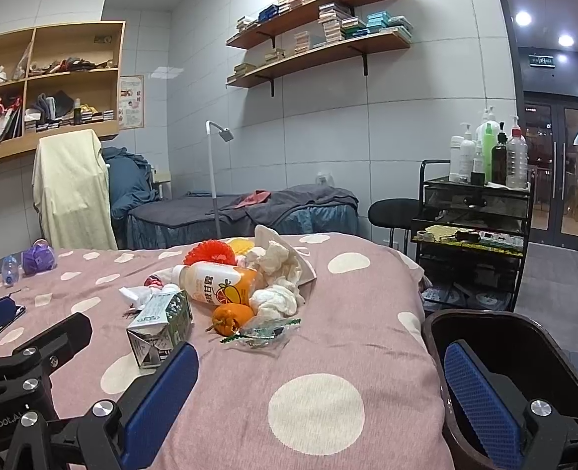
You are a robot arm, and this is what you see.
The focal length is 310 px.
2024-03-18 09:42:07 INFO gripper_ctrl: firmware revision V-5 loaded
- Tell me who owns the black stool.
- The photo can't tell me who owns the black stool.
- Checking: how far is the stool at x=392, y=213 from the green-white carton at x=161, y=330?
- 1.16 metres
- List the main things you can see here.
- In view are a spotted pink cloth, an orange-and-white bottle, a green and white carton, crumpled white material, a black bin, a stool, a black cart with bottles, and wall shelves.
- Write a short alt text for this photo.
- A robot gripper faces a pile of mixed items on a pink polka-dot cloth in a tiled room.
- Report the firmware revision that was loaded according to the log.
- The log says firmware revision V-5 was loaded.
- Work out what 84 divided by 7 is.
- 84 divided by 7 is 12.
